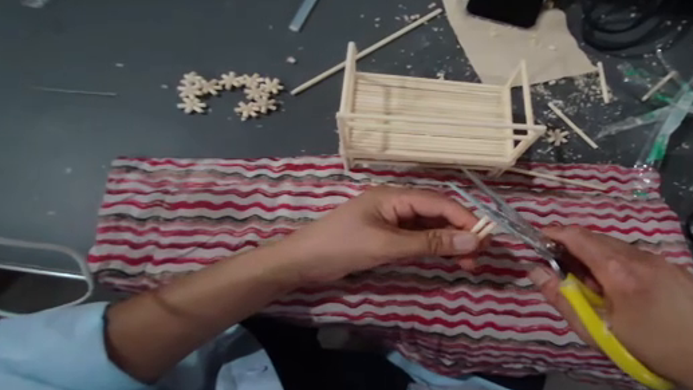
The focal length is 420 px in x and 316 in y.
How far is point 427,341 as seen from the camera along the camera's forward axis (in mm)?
305

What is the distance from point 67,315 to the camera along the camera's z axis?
0.954 ft

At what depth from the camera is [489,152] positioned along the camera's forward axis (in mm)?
311

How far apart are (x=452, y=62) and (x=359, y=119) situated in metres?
0.14

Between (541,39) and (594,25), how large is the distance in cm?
6.5

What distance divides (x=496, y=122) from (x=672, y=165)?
7.41 inches

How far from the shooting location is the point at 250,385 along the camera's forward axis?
261 mm

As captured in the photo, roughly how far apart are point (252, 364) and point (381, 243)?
0.472 ft

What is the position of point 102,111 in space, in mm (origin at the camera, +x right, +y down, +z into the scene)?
(-189, -88, 387)

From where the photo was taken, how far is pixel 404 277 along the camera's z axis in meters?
0.31

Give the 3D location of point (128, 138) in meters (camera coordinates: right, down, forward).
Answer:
(-0.166, -0.059, 0.376)

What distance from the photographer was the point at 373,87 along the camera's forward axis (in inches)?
13.36

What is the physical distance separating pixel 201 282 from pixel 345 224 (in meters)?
0.10

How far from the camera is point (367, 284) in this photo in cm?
30.7

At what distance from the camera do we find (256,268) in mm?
274

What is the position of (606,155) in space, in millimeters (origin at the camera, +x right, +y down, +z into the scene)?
(236, -48, 350)

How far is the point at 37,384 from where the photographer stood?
262mm
